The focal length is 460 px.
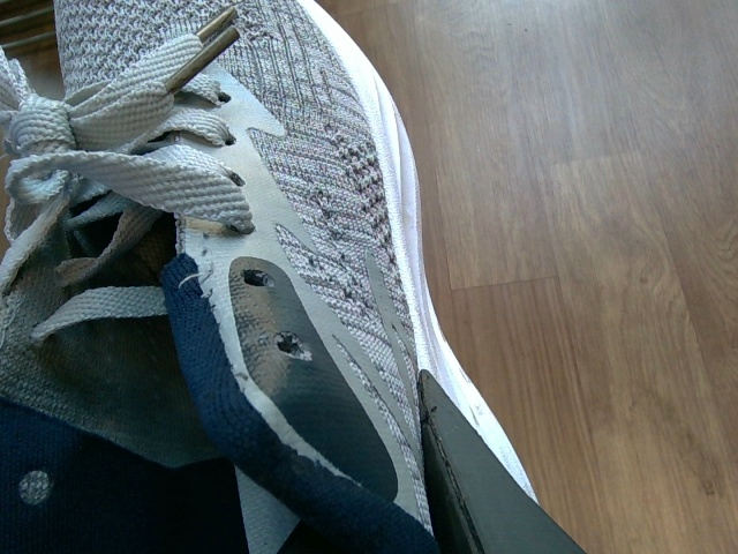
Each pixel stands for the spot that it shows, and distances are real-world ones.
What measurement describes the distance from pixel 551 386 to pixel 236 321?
46.2 centimetres

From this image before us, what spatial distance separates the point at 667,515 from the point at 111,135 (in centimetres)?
52.3

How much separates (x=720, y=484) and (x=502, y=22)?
584mm

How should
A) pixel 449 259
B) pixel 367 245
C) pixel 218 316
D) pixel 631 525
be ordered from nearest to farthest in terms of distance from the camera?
1. pixel 218 316
2. pixel 367 245
3. pixel 631 525
4. pixel 449 259

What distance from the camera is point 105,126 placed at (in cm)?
8.0

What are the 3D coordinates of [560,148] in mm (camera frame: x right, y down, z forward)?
(225, -157, 535)

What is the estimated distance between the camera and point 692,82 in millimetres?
526

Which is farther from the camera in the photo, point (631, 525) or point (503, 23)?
point (503, 23)

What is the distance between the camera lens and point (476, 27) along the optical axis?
2.014ft

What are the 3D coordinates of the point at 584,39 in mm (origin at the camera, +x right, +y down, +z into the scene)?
(267, -301, 564)

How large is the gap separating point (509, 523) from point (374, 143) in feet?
0.288

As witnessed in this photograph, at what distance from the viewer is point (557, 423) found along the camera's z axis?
0.458 m

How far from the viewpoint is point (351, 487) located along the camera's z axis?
0.211ft

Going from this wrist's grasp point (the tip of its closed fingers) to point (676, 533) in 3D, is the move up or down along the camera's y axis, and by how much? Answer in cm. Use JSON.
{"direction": "down", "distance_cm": 20.6}

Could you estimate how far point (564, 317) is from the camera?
0.484 m

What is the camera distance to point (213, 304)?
69mm

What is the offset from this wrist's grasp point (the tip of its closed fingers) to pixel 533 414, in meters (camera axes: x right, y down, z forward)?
(0.159, 0.112, 0.365)

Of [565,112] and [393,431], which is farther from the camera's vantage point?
[565,112]

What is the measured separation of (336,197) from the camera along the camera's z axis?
0.325 feet

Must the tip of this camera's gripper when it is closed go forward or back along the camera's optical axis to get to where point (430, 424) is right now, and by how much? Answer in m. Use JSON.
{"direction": "back", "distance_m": 0.022}

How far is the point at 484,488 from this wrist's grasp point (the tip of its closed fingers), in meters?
0.036

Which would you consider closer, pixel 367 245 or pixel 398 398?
pixel 398 398

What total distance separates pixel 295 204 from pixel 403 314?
0.115 feet

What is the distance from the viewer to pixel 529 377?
475 millimetres

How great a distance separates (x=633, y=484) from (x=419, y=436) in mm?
456

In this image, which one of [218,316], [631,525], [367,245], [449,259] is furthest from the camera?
[449,259]

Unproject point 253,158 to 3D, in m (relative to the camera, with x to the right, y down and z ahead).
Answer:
(-0.024, -0.025, 0.093)
